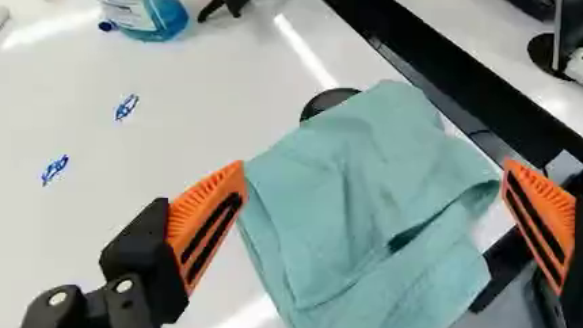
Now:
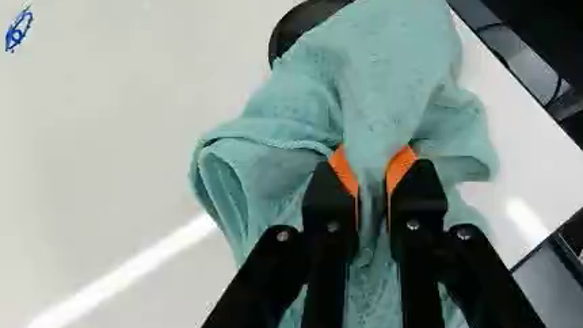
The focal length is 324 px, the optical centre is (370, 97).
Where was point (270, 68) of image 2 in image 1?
[300, 127]
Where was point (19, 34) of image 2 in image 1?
[127, 110]
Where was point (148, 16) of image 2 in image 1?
[220, 100]
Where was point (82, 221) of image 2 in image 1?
hidden
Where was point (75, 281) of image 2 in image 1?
hidden
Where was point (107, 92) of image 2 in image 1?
[189, 147]
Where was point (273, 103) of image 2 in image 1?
[306, 149]
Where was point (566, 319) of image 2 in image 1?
out of view
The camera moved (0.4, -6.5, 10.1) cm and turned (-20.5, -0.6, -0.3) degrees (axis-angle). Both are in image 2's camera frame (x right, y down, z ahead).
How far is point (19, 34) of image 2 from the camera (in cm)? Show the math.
In image 1: (127, 110)
Lens distortion: too large to triangulate
Depth ≈ 24.2 cm
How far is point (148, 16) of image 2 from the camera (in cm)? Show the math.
In image 1: (220, 100)
Lens distortion: small
Corrected for the turn = (220, 100) rotated by (20.5, 0.6, 0.3) degrees = (215, -21)
Parallax in x = 215 - 148 = 67 px
Pixels from centre = 215 - 370 = -155 px
Depth = (focal length · move right - pixels from centre · move ahead) / parallax = (324 · 0.4 - (-155) · 10.1) / 67 = (129.6 - (-1565.5)) / 67 = 1695.1 / 67 = 25.3 cm
